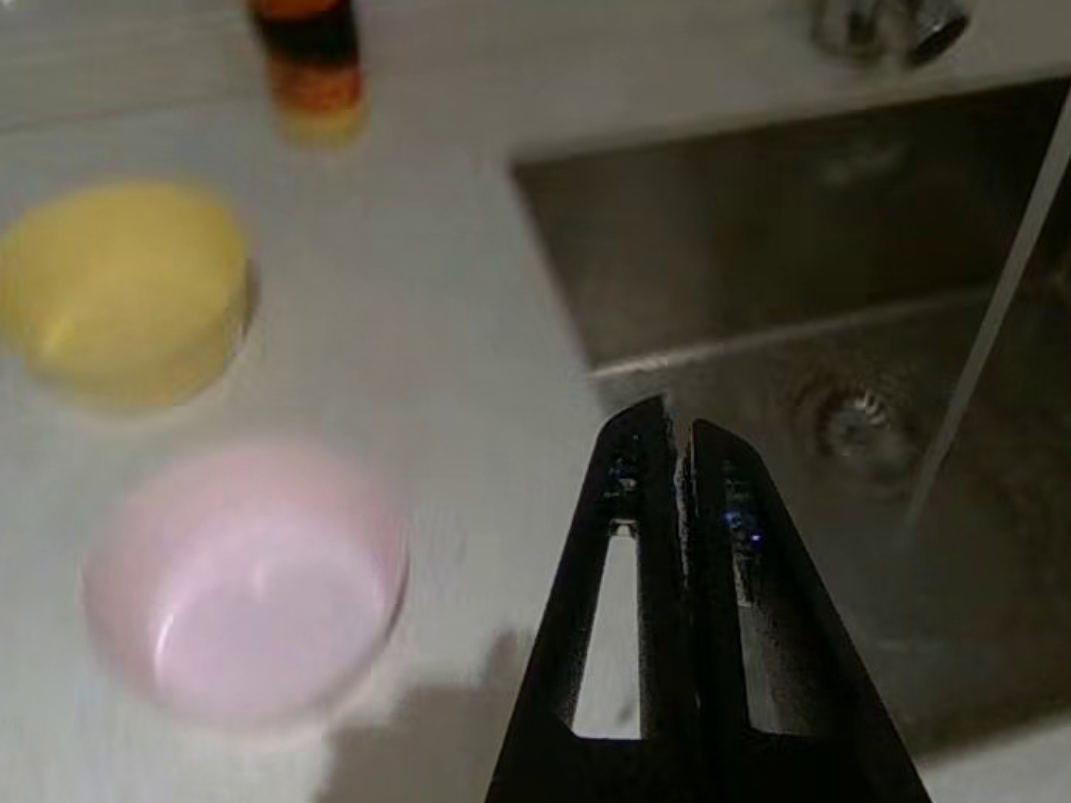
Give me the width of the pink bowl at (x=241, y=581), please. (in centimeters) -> 11.4 cm, roughly.
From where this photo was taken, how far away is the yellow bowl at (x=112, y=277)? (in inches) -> About 19.8 in from the camera.
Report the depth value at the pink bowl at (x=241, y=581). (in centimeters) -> I'd say 42.0 cm.
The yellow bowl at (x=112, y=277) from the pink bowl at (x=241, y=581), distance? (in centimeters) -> That's roughly 19.0 cm.
